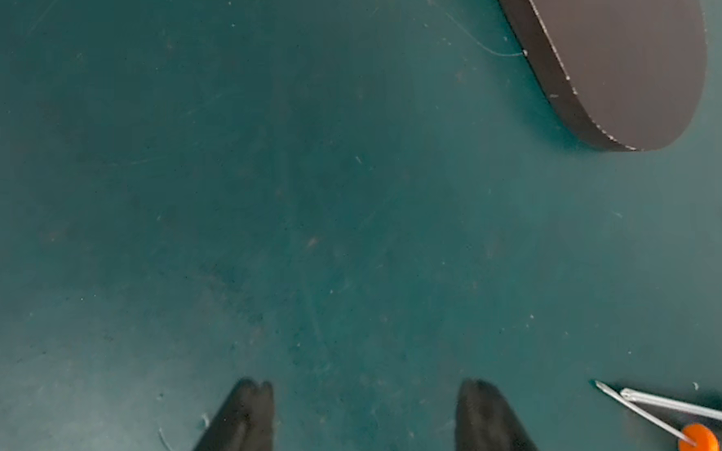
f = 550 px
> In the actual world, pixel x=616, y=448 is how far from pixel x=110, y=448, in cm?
23.0
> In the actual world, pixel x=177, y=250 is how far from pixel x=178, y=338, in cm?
2.6
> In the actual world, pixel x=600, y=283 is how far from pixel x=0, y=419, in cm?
25.0
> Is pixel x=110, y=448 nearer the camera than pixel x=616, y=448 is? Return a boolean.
true
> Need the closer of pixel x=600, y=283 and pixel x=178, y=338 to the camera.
pixel x=178, y=338
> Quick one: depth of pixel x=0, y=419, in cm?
16.9
